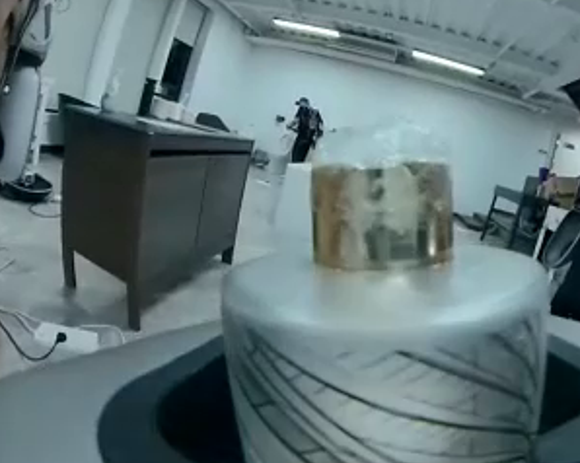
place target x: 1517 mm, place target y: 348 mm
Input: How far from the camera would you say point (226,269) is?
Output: approx. 186 cm
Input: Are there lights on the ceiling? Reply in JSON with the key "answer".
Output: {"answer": "yes"}
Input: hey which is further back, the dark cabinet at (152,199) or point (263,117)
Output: point (263,117)
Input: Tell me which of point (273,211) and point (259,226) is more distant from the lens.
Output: point (273,211)
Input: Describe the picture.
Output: A close-up of a silver, line-patterned object with a shiny gold top, in a white-walled room with a dark desk and a person standing in the background.
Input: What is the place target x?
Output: The place target x is 1517 mm.
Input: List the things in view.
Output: A silver cylindrical object with a gold top, a dark desk, a person, ceiling lights, cables, a power strip, and some furniture on the right.
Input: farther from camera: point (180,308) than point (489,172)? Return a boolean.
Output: false
